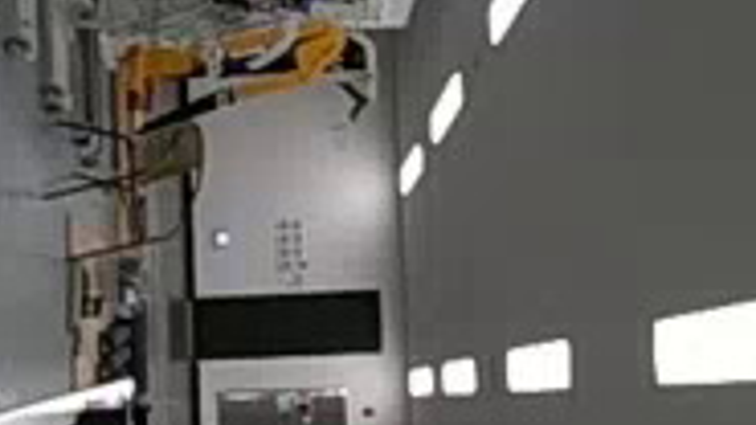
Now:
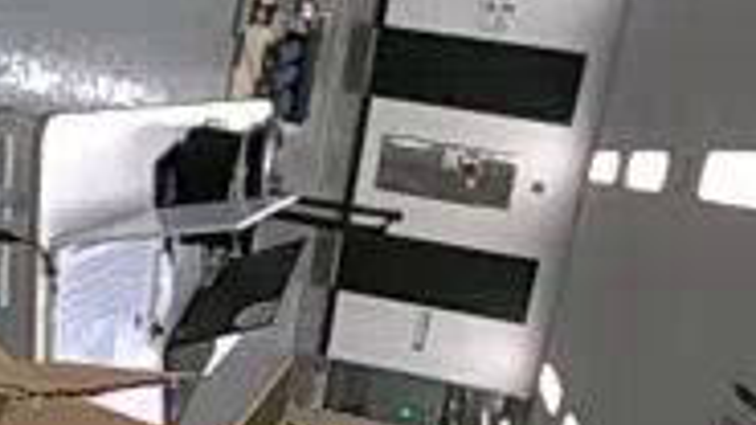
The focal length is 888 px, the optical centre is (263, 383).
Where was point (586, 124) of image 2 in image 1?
[395, 348]
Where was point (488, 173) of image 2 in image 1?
[321, 408]
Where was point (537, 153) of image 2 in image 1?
[359, 382]
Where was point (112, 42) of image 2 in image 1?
out of view
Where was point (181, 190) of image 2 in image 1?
out of view
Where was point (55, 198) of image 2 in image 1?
out of view
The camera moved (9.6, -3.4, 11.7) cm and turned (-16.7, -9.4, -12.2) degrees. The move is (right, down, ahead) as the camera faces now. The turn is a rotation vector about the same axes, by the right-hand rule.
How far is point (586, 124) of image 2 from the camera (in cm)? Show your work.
In image 1: (395, 348)
Lens distortion: small
With the camera's turn undone = (395, 348) rotated by (16.7, 9.4, 12.2) degrees = (594, 121)
Parallax in x = 594 - 586 = 8 px, too small to triangulate
Depth ≈ 765.3 cm
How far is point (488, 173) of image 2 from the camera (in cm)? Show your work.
In image 1: (321, 408)
Lens distortion: small
With the camera's turn undone = (321, 408) rotated by (16.7, 9.4, 12.2) degrees = (496, 171)
Parallax in x = 496 - 488 = 8 px, too small to triangulate
Depth ≈ 786.5 cm
